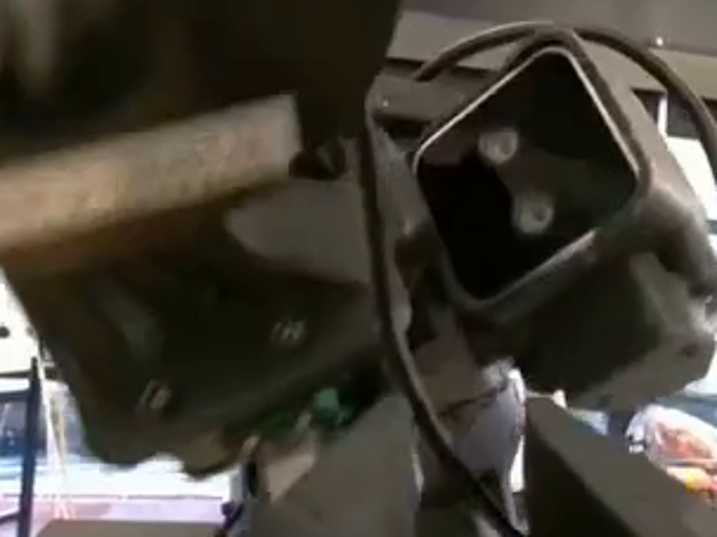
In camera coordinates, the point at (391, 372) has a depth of 128 mm.
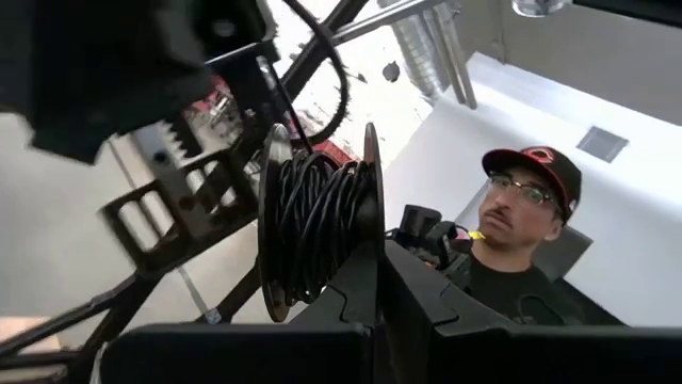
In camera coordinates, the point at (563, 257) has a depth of 2681 mm.
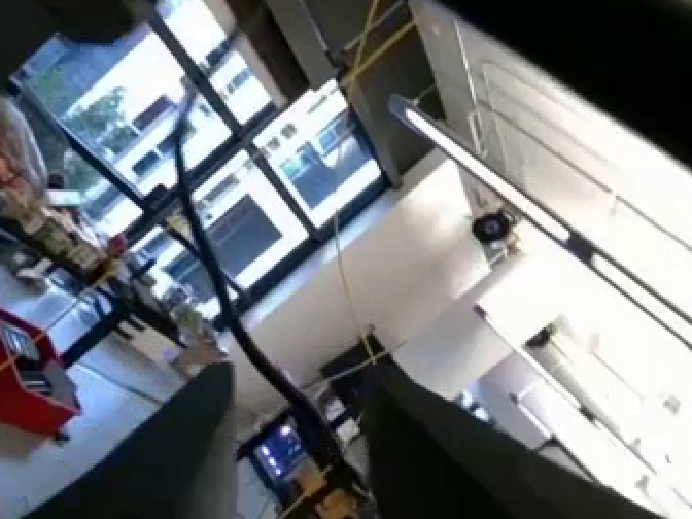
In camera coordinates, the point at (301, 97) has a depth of 4543 mm.
